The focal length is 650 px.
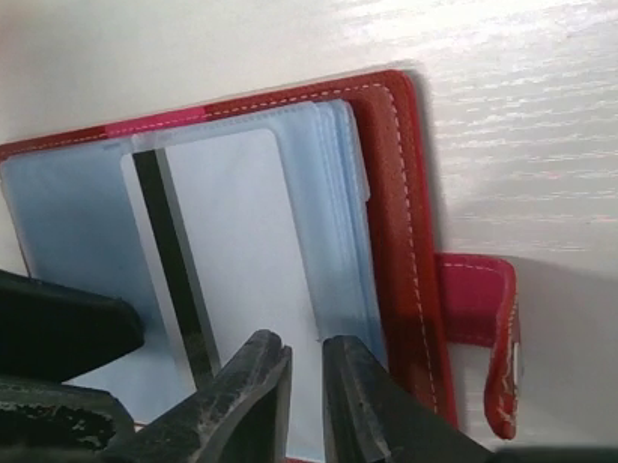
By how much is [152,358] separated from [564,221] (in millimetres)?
135

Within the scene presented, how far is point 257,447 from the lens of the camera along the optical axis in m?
0.100

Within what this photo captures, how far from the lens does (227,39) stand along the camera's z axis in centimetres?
16.7

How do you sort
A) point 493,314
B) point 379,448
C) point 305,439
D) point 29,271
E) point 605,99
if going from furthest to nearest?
point 29,271 → point 305,439 → point 493,314 → point 605,99 → point 379,448

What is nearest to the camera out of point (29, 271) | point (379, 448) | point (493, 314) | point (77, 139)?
point (379, 448)

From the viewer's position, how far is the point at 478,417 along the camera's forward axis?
153 mm

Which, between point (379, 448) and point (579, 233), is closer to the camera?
point (379, 448)

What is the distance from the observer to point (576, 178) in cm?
12.7

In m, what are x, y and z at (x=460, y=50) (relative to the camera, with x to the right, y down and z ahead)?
(0.031, -0.037, 0.134)

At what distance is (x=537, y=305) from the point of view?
5.44 inches

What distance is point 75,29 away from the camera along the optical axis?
0.649ft

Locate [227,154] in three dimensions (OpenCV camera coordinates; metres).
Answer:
(-0.021, -0.019, 0.167)

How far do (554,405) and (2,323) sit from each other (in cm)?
15.8

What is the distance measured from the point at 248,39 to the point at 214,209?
0.044 meters

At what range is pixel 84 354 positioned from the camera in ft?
0.669

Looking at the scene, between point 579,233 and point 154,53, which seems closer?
point 579,233

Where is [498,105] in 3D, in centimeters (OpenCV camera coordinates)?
(3.8, -2.5, 13.3)

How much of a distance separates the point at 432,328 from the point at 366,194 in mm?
35

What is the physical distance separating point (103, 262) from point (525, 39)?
143 mm

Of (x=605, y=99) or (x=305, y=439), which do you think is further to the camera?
(x=305, y=439)

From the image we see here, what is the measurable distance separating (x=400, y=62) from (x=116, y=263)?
112 mm

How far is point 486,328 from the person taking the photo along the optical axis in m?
0.145

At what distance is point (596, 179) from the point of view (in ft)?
0.411
